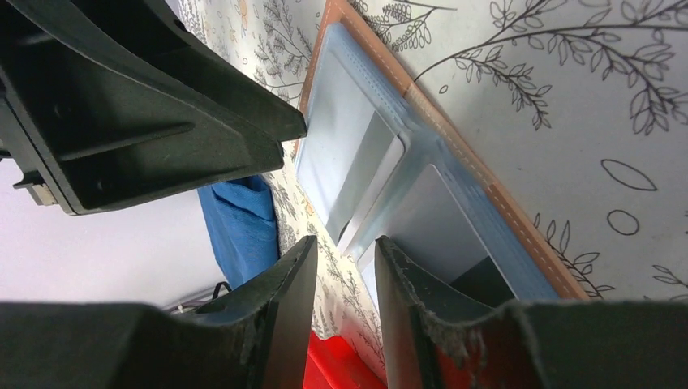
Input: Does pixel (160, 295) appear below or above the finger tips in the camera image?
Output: Below.
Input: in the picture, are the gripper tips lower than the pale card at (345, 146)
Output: Yes.
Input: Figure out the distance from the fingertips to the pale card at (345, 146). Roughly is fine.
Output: 0.04m.
